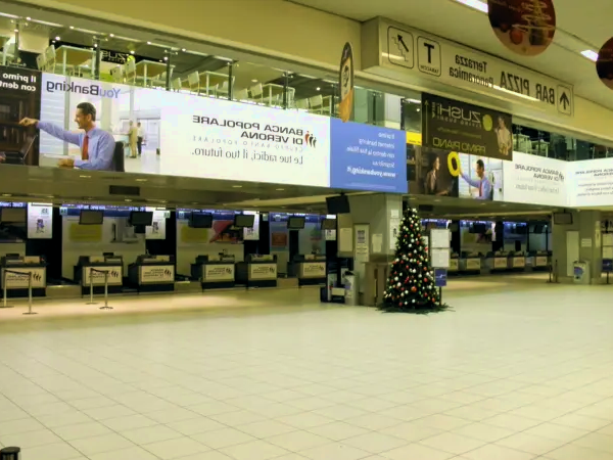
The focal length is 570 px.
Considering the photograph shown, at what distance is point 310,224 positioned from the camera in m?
23.5

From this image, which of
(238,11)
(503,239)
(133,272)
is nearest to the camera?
(238,11)

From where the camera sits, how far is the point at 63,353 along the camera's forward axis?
7.46 meters

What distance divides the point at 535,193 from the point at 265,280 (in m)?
9.13

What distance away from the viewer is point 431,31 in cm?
648

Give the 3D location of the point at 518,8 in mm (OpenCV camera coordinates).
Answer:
(1500, -1565, 4037)

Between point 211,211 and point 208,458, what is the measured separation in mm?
16705

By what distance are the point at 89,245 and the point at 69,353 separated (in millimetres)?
11019

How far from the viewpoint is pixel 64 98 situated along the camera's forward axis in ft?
29.0

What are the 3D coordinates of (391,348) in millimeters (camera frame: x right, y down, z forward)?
(1176, 1627, 7851)

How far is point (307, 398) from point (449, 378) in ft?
5.49

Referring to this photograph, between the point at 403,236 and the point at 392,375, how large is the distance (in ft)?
21.6

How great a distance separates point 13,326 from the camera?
32.7ft

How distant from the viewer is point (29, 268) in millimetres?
14756

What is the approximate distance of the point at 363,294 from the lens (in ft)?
44.4

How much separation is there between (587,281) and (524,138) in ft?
20.5

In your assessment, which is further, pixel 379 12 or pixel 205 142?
pixel 205 142

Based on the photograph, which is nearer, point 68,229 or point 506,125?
point 506,125

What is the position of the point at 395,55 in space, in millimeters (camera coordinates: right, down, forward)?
(961, -1872, 6118)

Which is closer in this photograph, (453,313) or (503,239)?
(453,313)

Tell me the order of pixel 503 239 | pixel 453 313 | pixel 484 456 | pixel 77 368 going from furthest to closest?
pixel 503 239
pixel 453 313
pixel 77 368
pixel 484 456

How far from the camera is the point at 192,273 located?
1906 centimetres

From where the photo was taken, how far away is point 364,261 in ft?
44.6
